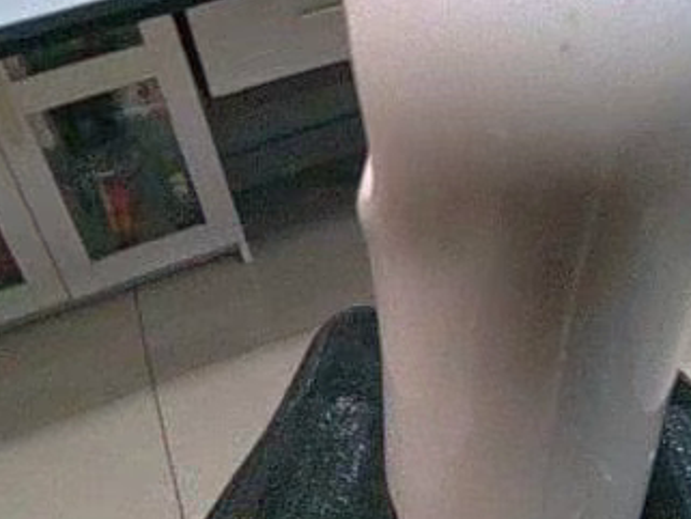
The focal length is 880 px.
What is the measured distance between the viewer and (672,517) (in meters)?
0.06

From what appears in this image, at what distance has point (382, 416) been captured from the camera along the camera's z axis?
63 mm

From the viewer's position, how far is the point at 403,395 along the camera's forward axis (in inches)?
2.28

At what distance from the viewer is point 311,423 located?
0.07 meters

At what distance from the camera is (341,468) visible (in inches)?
2.44

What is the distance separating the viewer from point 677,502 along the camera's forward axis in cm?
6.3
